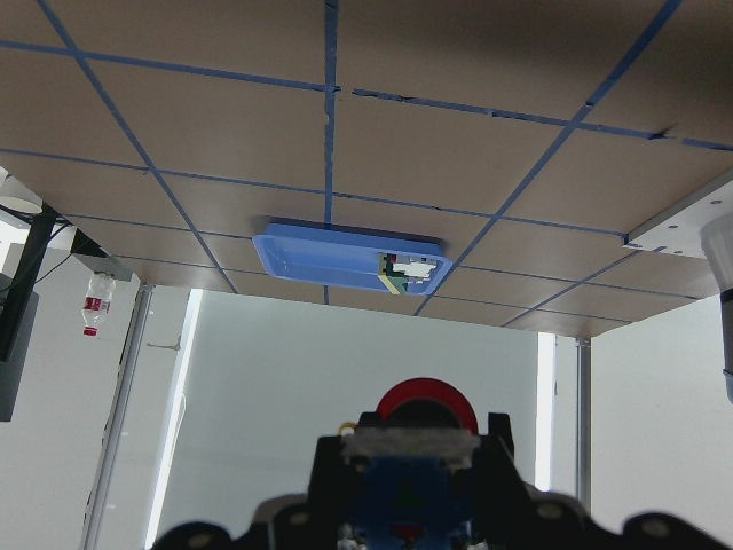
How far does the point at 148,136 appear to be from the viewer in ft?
2.09

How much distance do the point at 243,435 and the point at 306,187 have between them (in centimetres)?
191.0

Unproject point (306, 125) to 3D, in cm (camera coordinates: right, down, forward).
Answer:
(-6.7, -16.1, 57.5)

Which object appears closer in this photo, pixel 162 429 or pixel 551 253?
pixel 551 253

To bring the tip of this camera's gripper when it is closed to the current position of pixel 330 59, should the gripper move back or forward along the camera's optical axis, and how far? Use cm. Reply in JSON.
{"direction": "forward", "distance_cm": 30.7}

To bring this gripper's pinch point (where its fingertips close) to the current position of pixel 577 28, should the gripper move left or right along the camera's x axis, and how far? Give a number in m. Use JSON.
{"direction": "right", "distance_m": 0.146}

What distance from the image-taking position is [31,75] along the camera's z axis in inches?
21.14

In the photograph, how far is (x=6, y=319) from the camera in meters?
1.07

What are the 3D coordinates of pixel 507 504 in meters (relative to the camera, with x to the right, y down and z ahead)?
(0.031, 0.051, 0.118)

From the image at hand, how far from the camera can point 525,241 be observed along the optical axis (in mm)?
832

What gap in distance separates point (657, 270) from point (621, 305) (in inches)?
9.46

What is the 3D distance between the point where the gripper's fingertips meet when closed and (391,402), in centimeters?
2.4

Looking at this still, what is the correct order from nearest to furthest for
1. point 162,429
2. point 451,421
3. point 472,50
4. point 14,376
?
point 451,421 → point 472,50 → point 14,376 → point 162,429

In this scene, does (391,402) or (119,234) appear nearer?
(391,402)

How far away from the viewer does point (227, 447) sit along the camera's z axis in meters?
2.37

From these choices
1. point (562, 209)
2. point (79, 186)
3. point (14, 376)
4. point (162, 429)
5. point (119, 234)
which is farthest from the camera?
point (162, 429)

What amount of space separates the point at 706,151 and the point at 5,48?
0.70 meters

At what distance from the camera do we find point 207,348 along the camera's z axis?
2.44 m

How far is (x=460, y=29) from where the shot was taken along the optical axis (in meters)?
0.42

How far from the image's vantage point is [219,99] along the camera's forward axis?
544 millimetres

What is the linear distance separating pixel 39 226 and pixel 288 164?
72.7 centimetres

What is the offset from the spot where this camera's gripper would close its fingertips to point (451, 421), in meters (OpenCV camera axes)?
(0.015, -0.011, 0.009)

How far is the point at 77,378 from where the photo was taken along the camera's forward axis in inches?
95.07

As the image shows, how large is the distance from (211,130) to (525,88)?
345 millimetres

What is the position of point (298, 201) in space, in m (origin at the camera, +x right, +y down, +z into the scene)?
(-0.103, -0.108, 0.778)

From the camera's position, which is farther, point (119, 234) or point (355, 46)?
point (119, 234)

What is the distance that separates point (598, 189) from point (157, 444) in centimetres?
227.3
